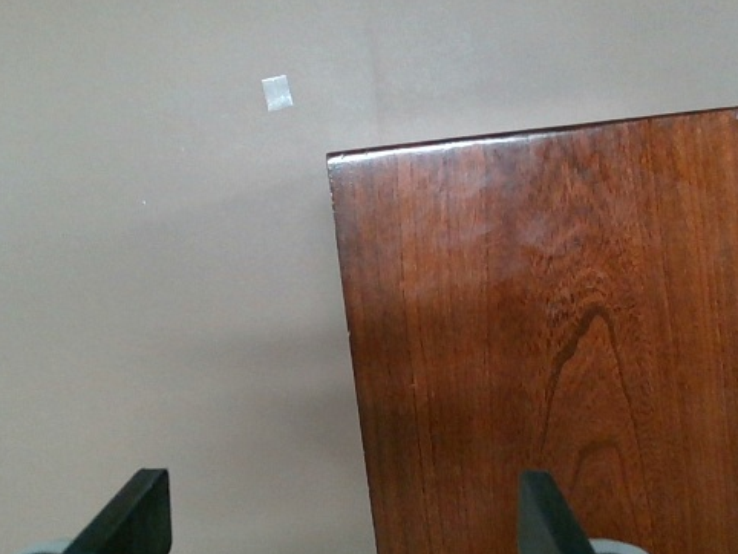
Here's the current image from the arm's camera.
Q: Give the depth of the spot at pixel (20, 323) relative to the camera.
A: Approximately 59.6 cm
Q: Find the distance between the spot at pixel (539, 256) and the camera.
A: Approximately 36.5 cm
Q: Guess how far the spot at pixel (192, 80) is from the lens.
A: Approximately 55.6 cm
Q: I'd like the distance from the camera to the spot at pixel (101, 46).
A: Approximately 55.3 cm
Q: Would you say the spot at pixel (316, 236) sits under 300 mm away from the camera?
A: No
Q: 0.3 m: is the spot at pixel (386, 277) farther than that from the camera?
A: Yes
